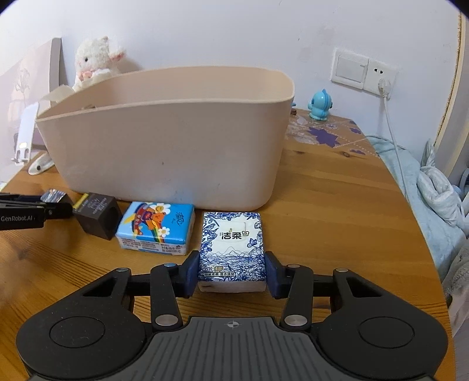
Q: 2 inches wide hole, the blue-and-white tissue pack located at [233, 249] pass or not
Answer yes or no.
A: Yes
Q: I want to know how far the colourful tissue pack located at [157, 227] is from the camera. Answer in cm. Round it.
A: Roughly 18 centimeters
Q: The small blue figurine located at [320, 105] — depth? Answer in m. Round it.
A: Roughly 0.41 meters
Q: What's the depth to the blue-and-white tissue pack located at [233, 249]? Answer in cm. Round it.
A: Roughly 14 centimeters
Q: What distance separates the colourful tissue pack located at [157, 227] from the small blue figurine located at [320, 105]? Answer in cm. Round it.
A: Roughly 41 centimeters
